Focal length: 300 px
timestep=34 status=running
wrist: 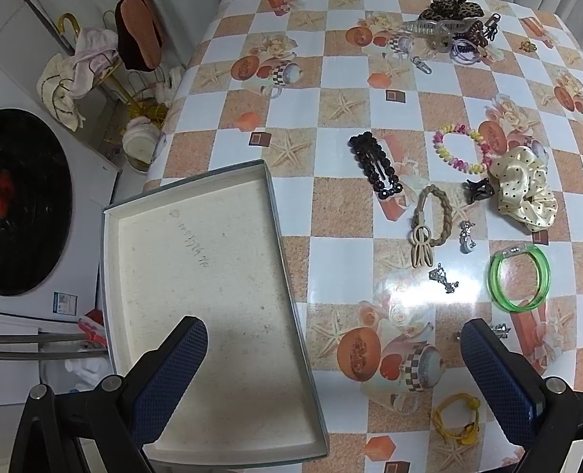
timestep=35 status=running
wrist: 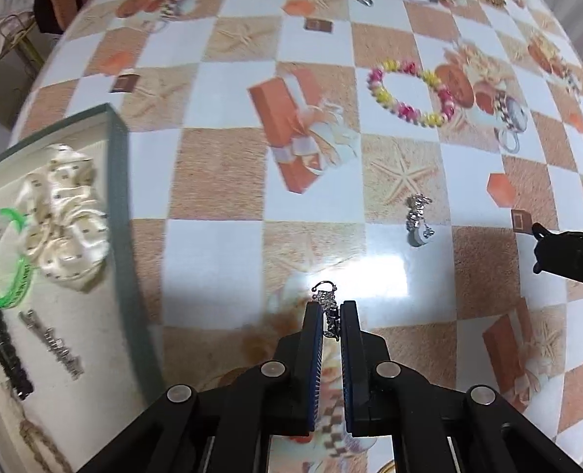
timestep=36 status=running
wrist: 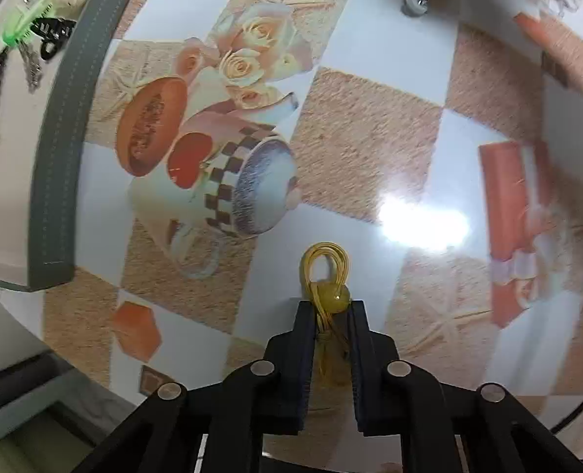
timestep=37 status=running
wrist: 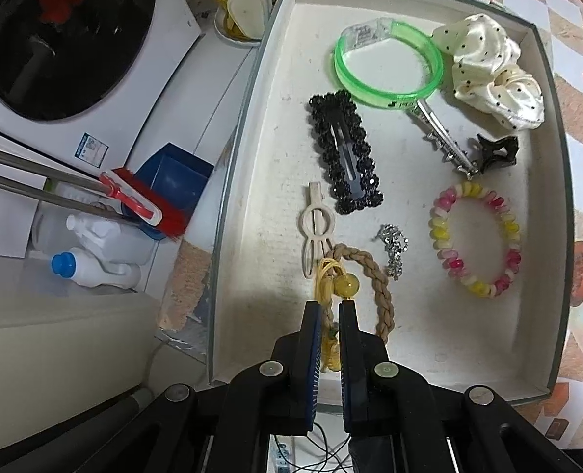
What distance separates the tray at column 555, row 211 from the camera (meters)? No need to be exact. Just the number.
0.14
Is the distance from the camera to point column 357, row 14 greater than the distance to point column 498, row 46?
yes
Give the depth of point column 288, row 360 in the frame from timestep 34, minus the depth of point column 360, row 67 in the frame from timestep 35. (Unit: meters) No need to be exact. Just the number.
0.06
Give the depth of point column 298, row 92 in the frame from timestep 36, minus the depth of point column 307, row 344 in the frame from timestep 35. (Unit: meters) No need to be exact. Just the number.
0.04
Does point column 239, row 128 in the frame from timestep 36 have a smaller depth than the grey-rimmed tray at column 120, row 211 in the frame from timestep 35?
yes
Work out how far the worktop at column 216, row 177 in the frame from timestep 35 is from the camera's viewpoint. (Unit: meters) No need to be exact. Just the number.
0.19
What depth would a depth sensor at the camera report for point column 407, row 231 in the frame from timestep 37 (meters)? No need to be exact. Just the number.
0.17
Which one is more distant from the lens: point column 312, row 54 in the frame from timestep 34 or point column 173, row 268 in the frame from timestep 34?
point column 312, row 54 in the frame from timestep 34
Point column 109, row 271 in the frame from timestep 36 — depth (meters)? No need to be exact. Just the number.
0.14
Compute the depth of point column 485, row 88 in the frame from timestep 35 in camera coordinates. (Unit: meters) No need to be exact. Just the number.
0.22
